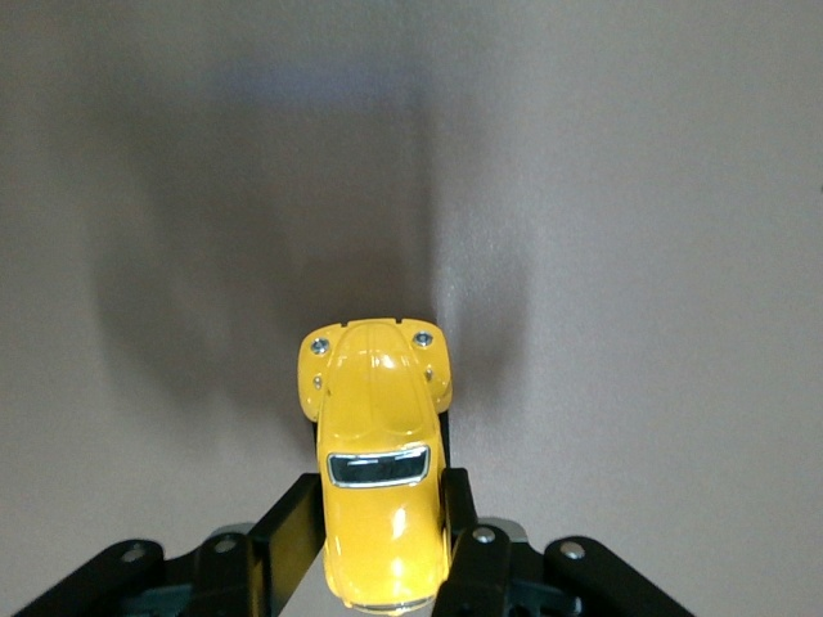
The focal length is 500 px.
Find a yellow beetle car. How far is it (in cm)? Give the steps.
Position in the image: (373, 375)
Endpoints: (319, 466), (444, 466)
Size in the image = 444 - 319 = 125 px
Real size: about 3.5 cm
Distance = focal length * real size / size in the image = 500 * 3.5 / 125 = 14.0 cm
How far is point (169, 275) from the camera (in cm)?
15.7
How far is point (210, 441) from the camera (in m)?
0.171
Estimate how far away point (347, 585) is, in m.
0.138
